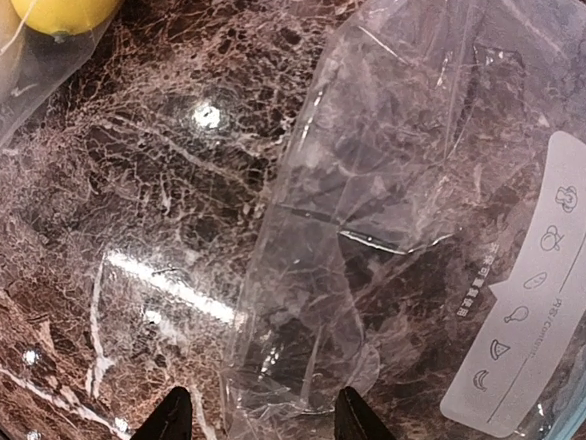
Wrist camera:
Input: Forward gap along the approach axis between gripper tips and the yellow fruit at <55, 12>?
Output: The yellow fruit at <55, 12>: 4.4 cm.
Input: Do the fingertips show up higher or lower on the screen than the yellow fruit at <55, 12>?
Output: The fingertips are lower in the picture.
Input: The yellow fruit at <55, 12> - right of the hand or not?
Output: Nope.
